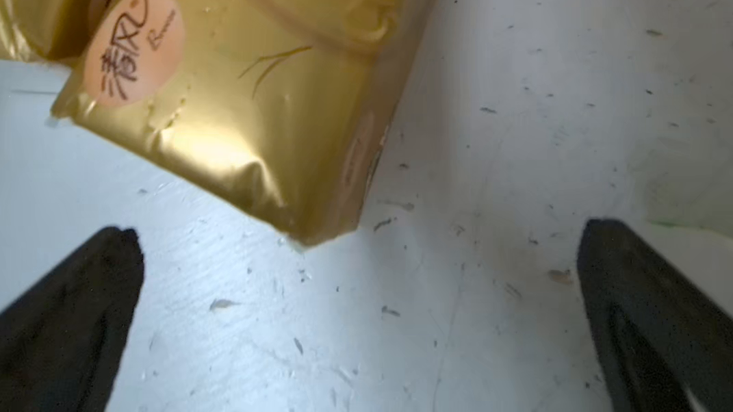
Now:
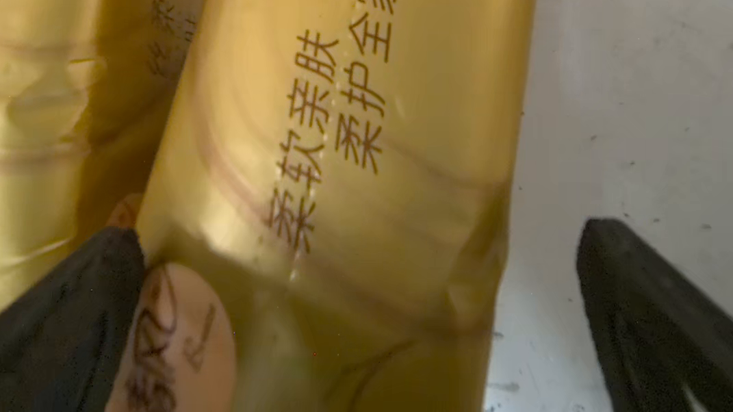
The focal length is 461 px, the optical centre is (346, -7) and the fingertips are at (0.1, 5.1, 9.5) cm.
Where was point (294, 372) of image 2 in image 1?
[223, 56]
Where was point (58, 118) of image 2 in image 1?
out of view
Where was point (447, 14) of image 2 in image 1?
out of view
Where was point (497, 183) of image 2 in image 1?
out of view
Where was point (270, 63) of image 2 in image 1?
out of view
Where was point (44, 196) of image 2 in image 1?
out of view
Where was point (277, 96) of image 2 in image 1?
out of view
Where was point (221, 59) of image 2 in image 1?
out of view
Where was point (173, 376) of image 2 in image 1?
[137, 52]
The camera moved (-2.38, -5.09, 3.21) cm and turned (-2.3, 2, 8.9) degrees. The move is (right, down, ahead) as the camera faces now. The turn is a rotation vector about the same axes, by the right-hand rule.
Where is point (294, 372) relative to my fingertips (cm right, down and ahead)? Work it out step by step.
Same point in image 1: (223, 56)
Lens distortion: small
Without the rotation = (223, 56) rotated by (2.3, -2, -8.9) degrees = (216, 57)
Parallax in y = 57 - 372 = -315 px
Pixels from centre = 57 - (-7) = 64 px
Depth = (focal length * move down - pixels from centre * move ahead) / parallax = (461 * (-5.09) - 64 * 3.21) / (-315) = (-2346.49 - 205.44) / (-315) = -2551.93 / (-315) = 8.1 cm
Right of the camera: about -0.9 cm
Down from the camera: about 6.3 cm
From the fingertips = (right, down, depth) - fingertips = (-0.9, 6.3, 8.1) - (0.1, 5.1, 9.5) = (-1.0, 1.2, -1.4) cm
Would the fingertips close on that exact spot? yes
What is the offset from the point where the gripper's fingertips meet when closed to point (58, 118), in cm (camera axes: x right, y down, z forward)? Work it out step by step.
Same point in image 1: out of view, so can't triangulate
Estimated depth: about 11.1 cm
Right of the camera: about -7.0 cm
Down from the camera: about 2.8 cm
From the fingertips = (right, down, depth) - fingertips = (-7.0, 2.8, 11.1) - (0.1, 5.1, 9.5) = (-7.1, -2.3, 1.6) cm
Would the fingertips close on that exact spot? no
